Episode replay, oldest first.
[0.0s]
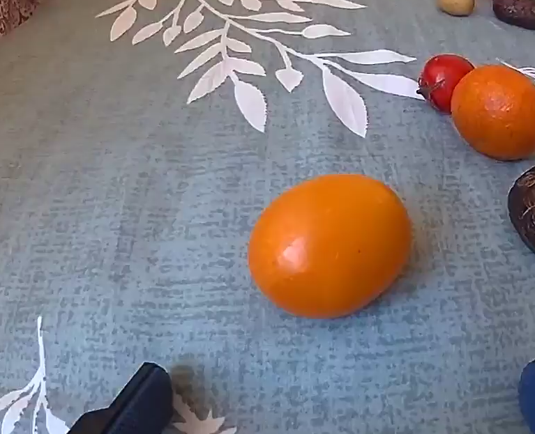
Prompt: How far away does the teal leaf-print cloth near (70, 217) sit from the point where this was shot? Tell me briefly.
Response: Looks like 16.2cm.

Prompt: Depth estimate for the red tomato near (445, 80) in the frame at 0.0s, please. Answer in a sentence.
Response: The camera is 16.8cm from the red tomato near (445, 80) in the frame at 0.0s.

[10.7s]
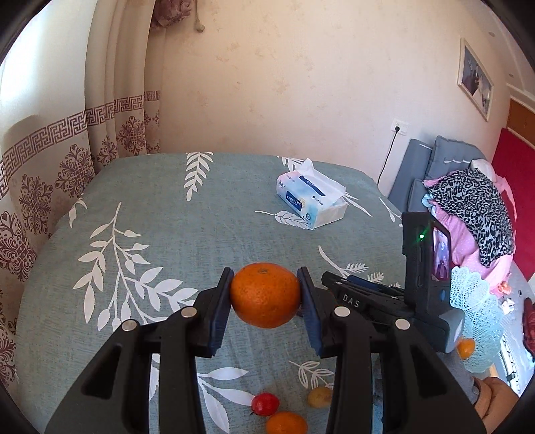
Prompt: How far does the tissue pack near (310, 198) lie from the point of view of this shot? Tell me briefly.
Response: About 36.7cm from the camera.

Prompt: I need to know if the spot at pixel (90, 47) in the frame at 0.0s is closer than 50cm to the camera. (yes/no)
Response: yes

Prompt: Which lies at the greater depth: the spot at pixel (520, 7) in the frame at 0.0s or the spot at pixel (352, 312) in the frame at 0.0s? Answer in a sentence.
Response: The spot at pixel (520, 7) in the frame at 0.0s, it's more distant.

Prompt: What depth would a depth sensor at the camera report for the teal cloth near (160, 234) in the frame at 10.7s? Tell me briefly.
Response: 29.7cm from the camera.

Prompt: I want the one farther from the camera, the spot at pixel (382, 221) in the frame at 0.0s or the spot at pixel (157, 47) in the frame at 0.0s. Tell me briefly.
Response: The spot at pixel (157, 47) in the frame at 0.0s.

